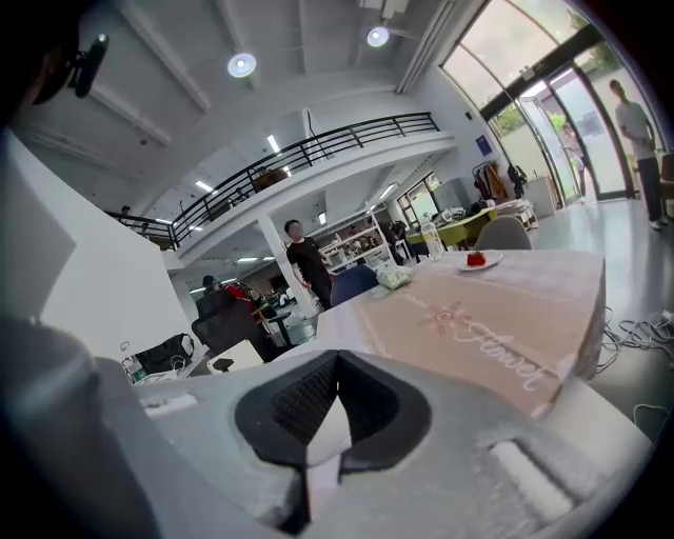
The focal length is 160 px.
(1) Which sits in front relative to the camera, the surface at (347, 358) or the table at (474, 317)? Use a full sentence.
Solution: Of the surface at (347, 358) and the table at (474, 317), the lower depth value goes to the surface at (347, 358).
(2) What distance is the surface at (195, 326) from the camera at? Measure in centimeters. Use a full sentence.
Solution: Looking through the camera, the surface at (195, 326) is about 86 cm away.
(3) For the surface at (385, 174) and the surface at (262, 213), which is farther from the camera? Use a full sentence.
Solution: Of the surface at (385, 174) and the surface at (262, 213), the one with the larger depth is the surface at (385, 174).
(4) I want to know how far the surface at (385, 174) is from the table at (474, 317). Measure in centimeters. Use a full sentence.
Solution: From the surface at (385, 174) to the table at (474, 317) it is 449 cm.
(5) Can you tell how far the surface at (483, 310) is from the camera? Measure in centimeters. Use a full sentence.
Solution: From the lens, the surface at (483, 310) is about 24 cm away.
